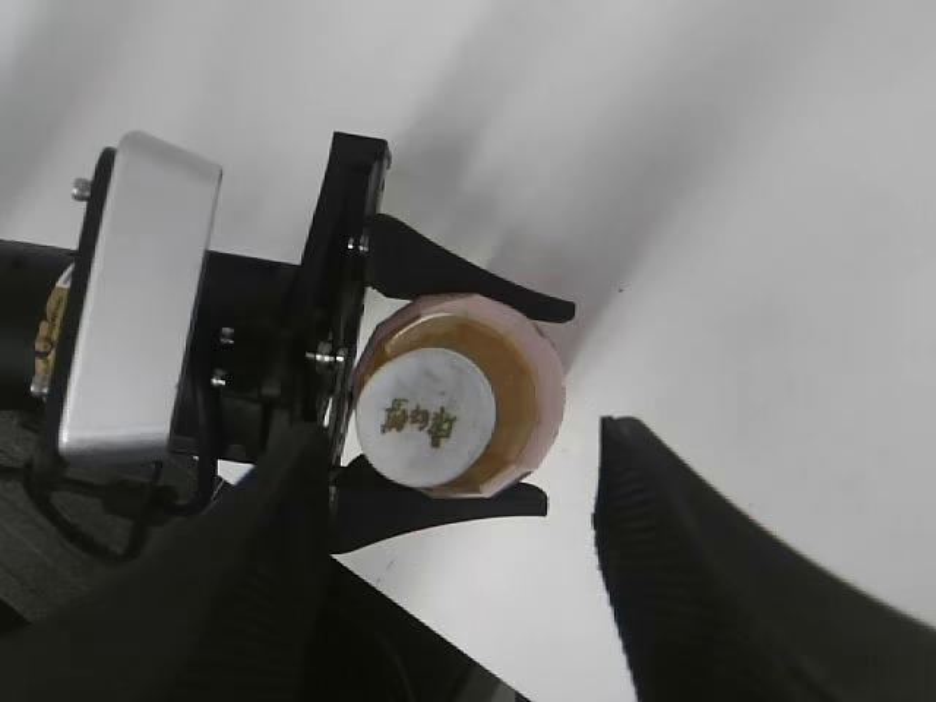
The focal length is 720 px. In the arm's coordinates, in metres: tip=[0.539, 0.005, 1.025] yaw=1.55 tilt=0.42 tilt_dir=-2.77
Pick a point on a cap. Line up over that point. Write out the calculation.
Cap: at (427, 417)
Where the gripper would land: (490, 429)
Offset right in the picture ≈ -0.014 m
Offset up in the picture ≈ 0.003 m
Picture right, in the arm's axes = (cos(yaw), sin(yaw)) = (cos(1.55), sin(1.55)) = (0.021, 1.000)
Picture up, in the arm's axes = (-sin(yaw), cos(yaw)) = (-1.000, 0.021)
Move = offset right · picture right + offset up · picture up = -0.014 · (0.021, 1.000) + 0.003 · (-1.000, 0.021) = (-0.003, -0.014) m
New position = tip + move = (0.539, 0.005) + (-0.003, -0.014) = (0.536, -0.009) m
Distance to move = √((-0.003)² + (-0.014)²) = 0.014 m
Lined up before moving (within 0.02 m)? 0.014 < 0.02, so yes
